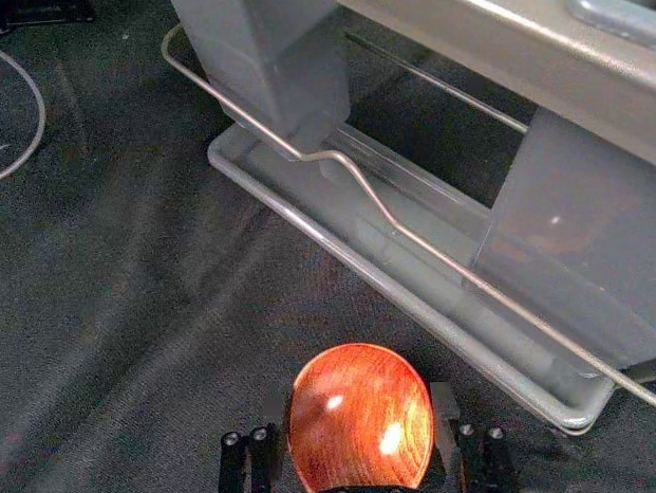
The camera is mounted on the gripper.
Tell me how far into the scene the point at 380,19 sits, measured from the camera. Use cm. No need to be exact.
9 cm

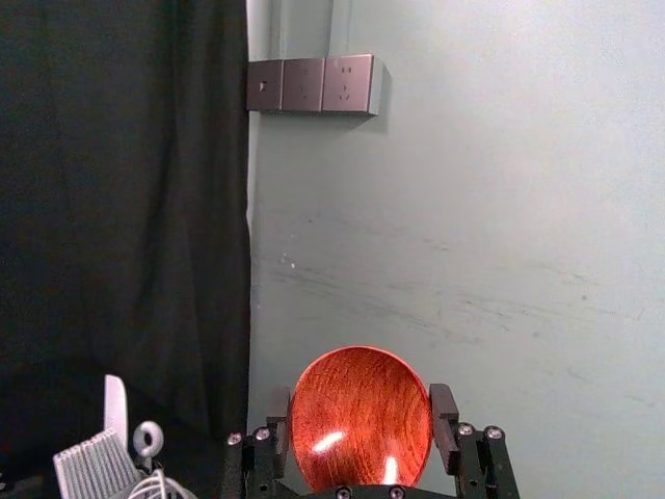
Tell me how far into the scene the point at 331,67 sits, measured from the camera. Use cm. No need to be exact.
69 cm

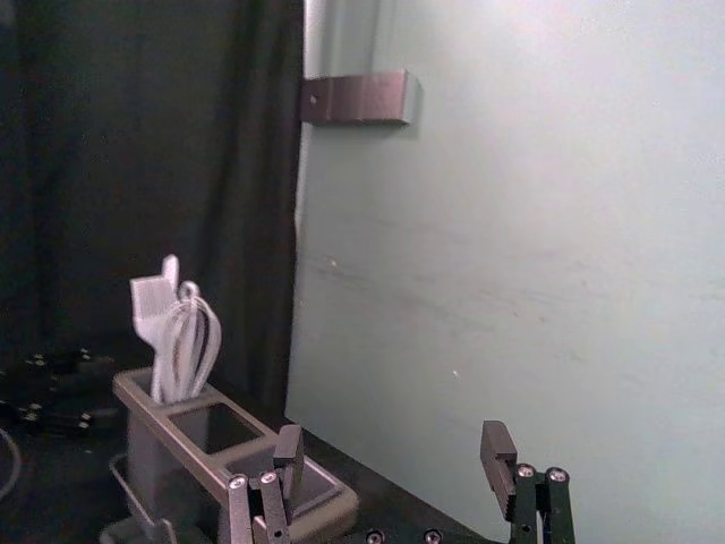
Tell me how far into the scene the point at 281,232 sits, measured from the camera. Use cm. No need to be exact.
101 cm

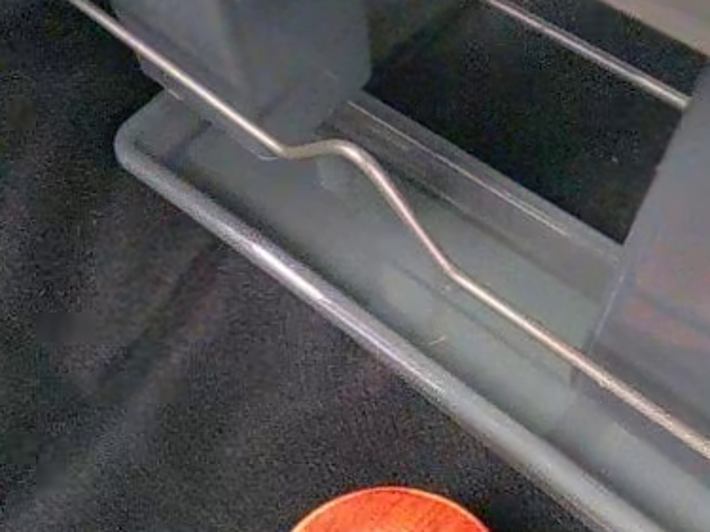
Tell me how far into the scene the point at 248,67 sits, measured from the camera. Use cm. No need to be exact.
18 cm

